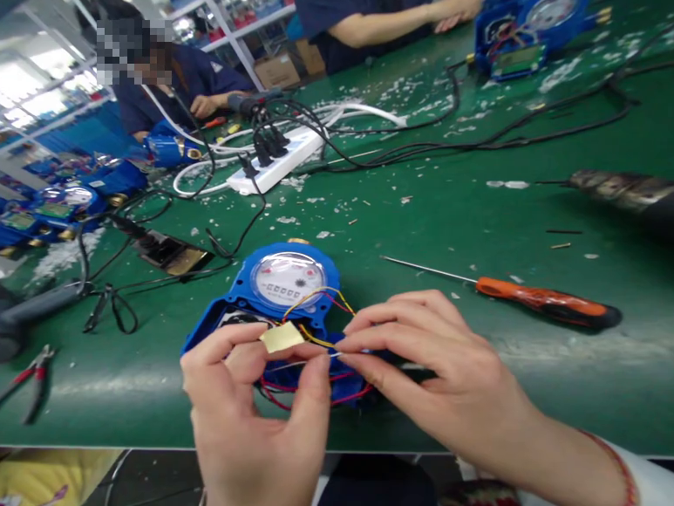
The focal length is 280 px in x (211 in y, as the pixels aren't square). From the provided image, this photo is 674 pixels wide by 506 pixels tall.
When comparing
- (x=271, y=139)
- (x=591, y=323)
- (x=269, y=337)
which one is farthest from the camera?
(x=271, y=139)

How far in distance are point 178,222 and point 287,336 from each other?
49.4 centimetres

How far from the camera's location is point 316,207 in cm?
42.0

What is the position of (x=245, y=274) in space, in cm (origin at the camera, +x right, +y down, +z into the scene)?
(-7.4, 2.3, 21.5)

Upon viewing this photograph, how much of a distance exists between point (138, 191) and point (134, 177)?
0.069 meters

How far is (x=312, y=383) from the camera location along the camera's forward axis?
0.504ft

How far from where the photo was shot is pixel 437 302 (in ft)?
0.606

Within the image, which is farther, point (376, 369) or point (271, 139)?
point (271, 139)

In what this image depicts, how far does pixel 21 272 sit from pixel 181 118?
0.862 metres

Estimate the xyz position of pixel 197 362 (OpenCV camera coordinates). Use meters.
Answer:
(-0.063, 0.065, 0.118)

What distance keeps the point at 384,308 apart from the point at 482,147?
0.369m

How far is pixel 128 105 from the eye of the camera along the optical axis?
90.4 cm

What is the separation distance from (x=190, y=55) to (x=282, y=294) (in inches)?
48.06

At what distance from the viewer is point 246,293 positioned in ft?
0.688

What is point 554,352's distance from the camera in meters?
0.226

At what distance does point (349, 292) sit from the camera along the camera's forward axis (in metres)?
0.302

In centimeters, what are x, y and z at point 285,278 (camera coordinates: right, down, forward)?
(-4.5, 3.0, 23.5)

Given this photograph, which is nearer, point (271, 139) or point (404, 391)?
point (404, 391)

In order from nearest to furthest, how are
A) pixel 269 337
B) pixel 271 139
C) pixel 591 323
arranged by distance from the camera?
pixel 269 337
pixel 591 323
pixel 271 139

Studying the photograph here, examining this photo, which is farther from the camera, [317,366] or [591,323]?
[591,323]

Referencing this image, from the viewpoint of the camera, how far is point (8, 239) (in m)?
0.590

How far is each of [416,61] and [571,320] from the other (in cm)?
89.9

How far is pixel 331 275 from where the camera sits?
236 millimetres
